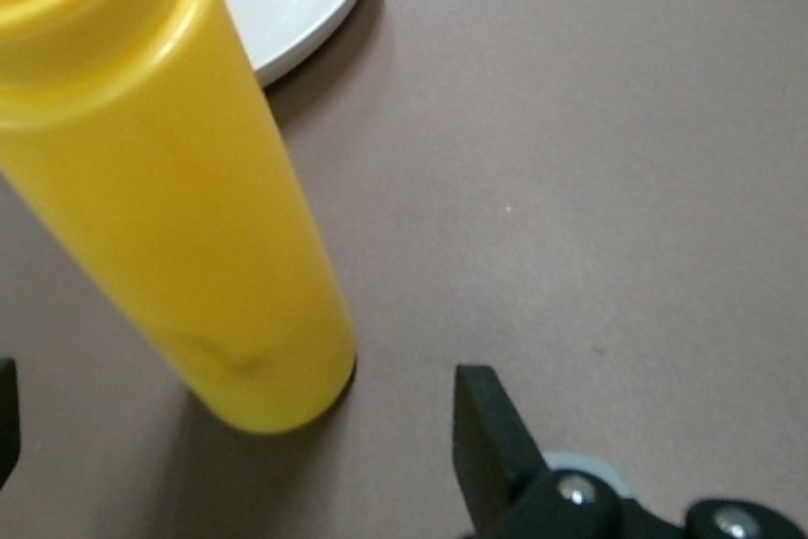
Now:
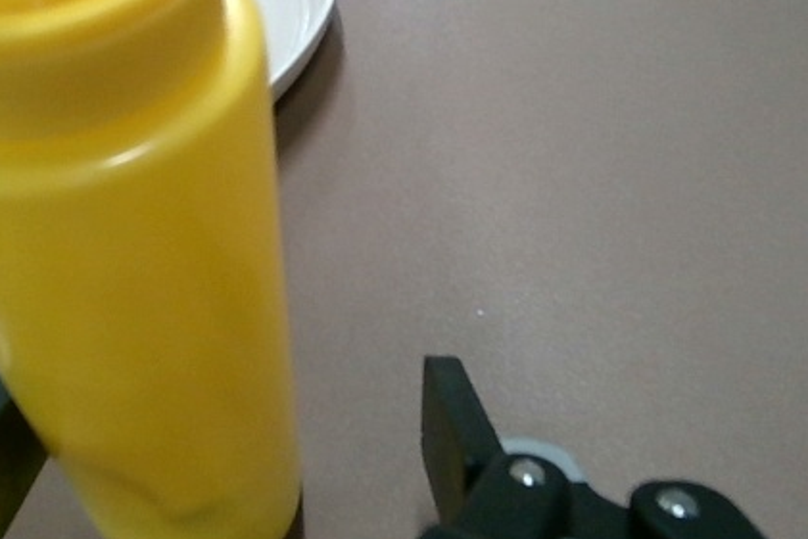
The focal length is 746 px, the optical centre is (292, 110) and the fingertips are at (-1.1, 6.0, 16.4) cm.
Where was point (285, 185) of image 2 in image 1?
[332, 111]
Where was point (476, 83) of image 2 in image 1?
[504, 23]
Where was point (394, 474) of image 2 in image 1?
[437, 335]
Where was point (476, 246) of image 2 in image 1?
[505, 157]
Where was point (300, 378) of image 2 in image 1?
[354, 264]
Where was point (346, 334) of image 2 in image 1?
[393, 228]
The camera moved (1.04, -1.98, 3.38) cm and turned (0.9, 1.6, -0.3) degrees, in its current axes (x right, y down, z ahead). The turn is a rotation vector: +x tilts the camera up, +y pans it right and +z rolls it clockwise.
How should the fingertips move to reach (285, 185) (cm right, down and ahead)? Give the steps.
Same point in image 1: (332, 111)
Lens distortion: small
Corrected for the turn = (332, 111) rotated by (-0.9, -1.6, 0.3) degrees = (311, 123)
Parallax in y = 123 - 185 = -62 px
Pixels from centre = 123 - 110 = 13 px
Depth = (focal length · move down - pixels from centre · move ahead) / parallax = (746 · (-1.98) - 13 · 3.38) / (-62) = (-1477.08 - 43.94) / (-62) = -1521.02 / (-62) = 24.5 cm
Right of the camera = (x - centre x) · depth / focal length = (285 - 292) · 24.5 / 746 = -0.2 cm
Down from the camera = (y - centre y) · depth / focal length = (185 - 110) · 24.5 / 746 = 2.5 cm
Offset = (right, down, depth) - fingertips = (-0.2, 2.5, 24.5) - (-1.1, 6.0, 16.4) = (0.9, -3.5, 8.1) cm
Between the fingers? no
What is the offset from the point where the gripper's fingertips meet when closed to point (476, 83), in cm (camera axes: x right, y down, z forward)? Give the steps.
Same point in image 1: (504, 23)
Lens distortion: small
Corrected for the turn = (504, 23) rotated by (-0.9, -1.6, 0.3) degrees = (482, 37)
Parallax in y = 37 - 83 = -46 px
Pixels from centre = 37 - 110 = -73 px
Depth = (focal length · move down - pixels from centre · move ahead) / parallax = (746 · (-1.98) - (-73) · 3.38) / (-46) = (-1477.08 - (-246.74)) / (-46) = -1230.34 / (-46) = 26.7 cm
Right of the camera = (x - centre x) · depth / focal length = (476 - 292) · 26.7 / 746 = 6.6 cm
Down from the camera = (y - centre y) · depth / focal length = (83 - 110) · 26.7 / 746 = -1.0 cm
Offset = (right, down, depth) - fingertips = (6.6, -1.0, 26.7) - (-1.1, 6.0, 16.4) = (7.7, -7.0, 10.3) cm
Between the fingers? no
